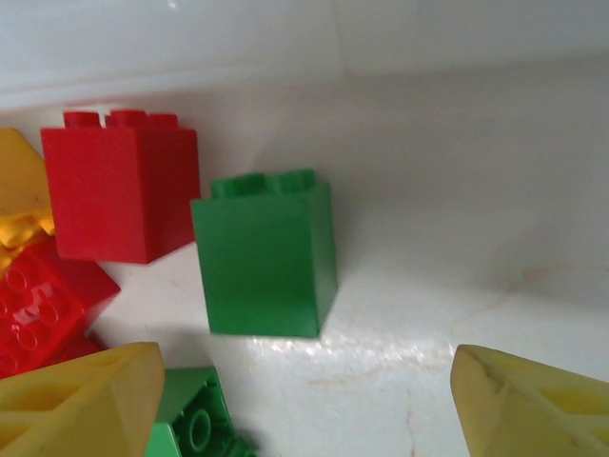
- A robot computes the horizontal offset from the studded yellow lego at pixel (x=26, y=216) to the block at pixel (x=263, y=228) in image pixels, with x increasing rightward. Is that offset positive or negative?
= positive
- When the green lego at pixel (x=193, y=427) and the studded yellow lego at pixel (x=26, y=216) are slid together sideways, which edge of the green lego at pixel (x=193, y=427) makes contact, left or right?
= left
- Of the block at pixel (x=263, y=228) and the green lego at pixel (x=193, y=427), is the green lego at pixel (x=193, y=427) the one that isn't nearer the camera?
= yes
